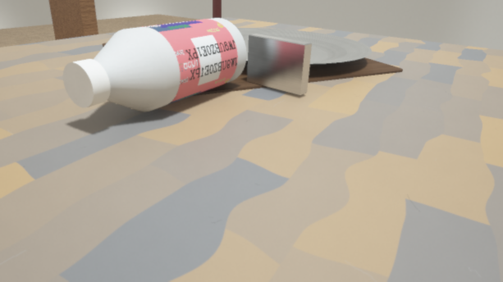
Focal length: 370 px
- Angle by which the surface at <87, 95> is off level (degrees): 90
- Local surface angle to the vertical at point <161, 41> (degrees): 51
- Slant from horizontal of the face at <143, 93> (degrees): 69
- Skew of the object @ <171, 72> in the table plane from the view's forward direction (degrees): 31
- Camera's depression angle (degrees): 25
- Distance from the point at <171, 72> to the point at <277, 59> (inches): 5
